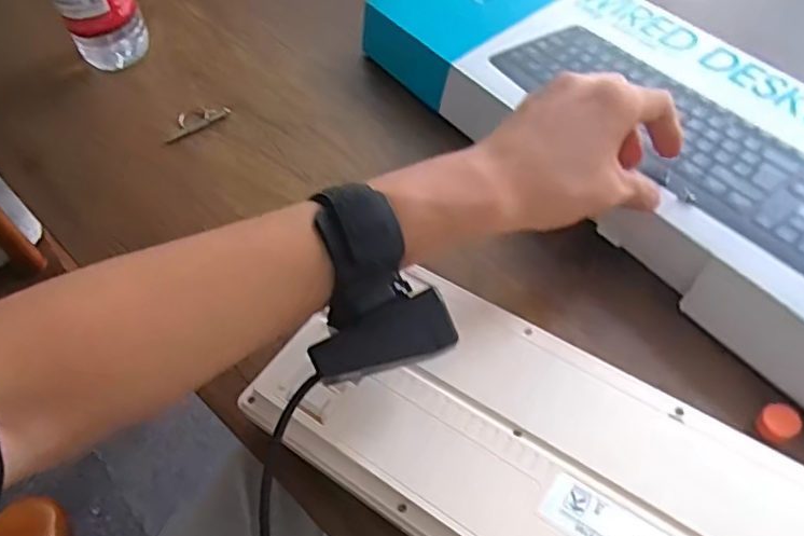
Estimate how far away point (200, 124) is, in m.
0.519
